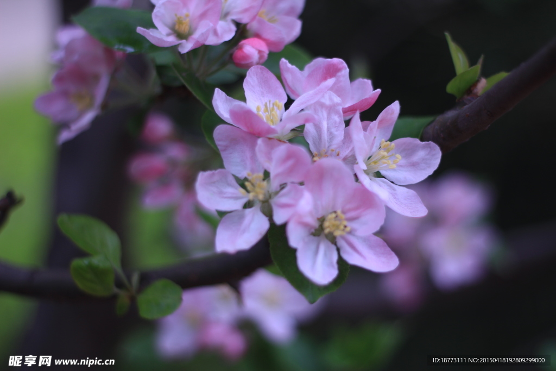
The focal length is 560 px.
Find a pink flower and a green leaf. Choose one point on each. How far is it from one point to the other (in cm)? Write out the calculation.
Pink flower: pixel (337, 224), depth ≈ 17.6 cm
Green leaf: pixel (118, 27), depth ≈ 21.3 cm
Offset in the image plane ≈ 10.8 cm
Depth offset = 21.3 - 17.6 = 3.7 cm
Straight-line distance = √(offset in the image plane² + depth offset²) = √(10.8² + 3.7²) = 11.4 cm
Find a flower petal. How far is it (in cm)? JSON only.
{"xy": [367, 252], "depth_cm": 17.5}
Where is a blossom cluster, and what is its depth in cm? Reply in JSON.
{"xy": [316, 171], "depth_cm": 16.7}
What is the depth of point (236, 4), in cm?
20.1
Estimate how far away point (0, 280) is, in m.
0.22
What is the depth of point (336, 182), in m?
0.17
